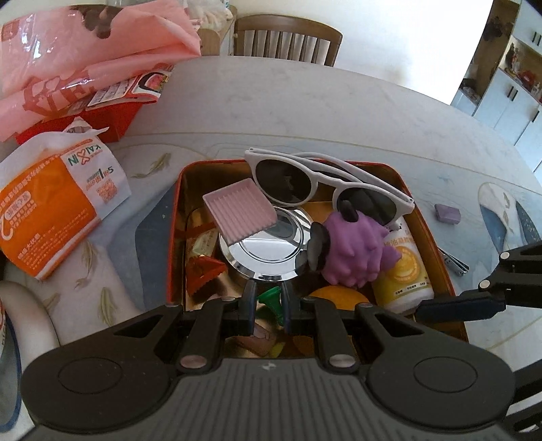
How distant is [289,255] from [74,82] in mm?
247

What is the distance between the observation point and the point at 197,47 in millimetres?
192

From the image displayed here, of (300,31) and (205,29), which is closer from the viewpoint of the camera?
(205,29)

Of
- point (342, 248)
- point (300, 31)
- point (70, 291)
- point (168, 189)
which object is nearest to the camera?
point (342, 248)

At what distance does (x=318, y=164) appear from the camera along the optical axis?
0.177 metres

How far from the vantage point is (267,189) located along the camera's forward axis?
0.190 m

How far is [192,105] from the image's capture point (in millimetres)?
335

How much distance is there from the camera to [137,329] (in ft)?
0.241

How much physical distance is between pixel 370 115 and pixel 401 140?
2.82 inches

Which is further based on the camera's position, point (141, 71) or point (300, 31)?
point (300, 31)

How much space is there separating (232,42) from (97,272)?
3.096 feet

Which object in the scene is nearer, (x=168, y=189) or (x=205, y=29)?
(x=168, y=189)

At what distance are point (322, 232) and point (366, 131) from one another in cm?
27.0

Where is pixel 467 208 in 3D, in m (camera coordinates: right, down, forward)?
(0.293, -0.026, 0.286)

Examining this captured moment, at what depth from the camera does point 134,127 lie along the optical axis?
0.298 meters

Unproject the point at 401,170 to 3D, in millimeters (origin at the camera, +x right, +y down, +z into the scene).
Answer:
(180, -75, 304)

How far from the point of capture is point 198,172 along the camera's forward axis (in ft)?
0.594

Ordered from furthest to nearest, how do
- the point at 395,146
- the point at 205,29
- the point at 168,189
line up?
the point at 205,29 → the point at 395,146 → the point at 168,189

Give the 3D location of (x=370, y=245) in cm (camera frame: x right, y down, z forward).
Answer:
(6.1, 1.1, 14.1)

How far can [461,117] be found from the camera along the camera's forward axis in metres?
0.496

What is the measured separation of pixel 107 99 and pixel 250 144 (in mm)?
172

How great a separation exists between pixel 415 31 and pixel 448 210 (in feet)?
3.973

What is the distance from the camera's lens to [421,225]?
6.86 inches
